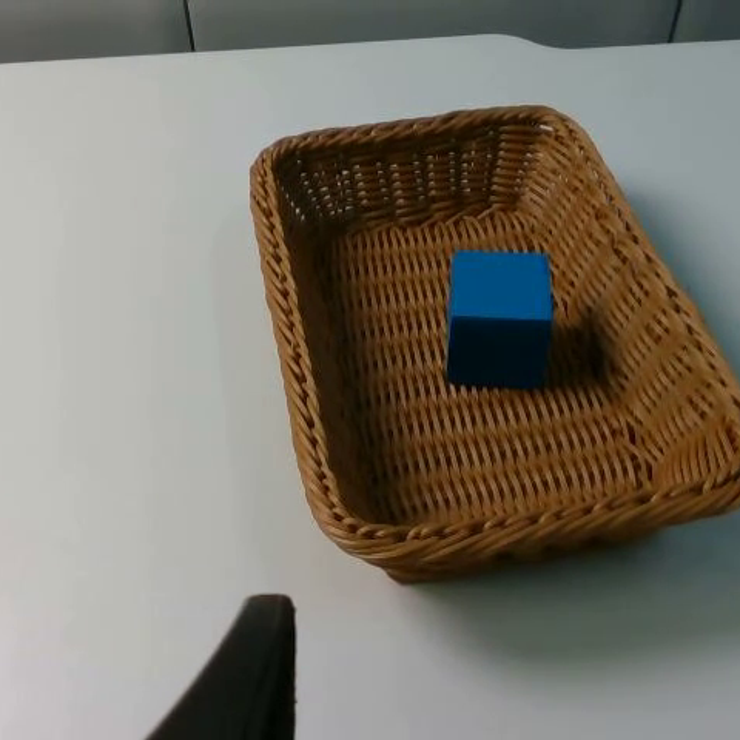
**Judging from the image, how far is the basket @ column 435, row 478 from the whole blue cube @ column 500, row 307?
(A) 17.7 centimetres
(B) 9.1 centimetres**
B

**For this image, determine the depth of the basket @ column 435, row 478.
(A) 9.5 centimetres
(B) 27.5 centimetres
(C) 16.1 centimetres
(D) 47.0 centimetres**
D

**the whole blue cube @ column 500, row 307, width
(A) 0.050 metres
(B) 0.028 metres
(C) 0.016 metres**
A

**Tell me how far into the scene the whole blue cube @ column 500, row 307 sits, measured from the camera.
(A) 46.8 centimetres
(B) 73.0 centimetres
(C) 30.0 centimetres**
A

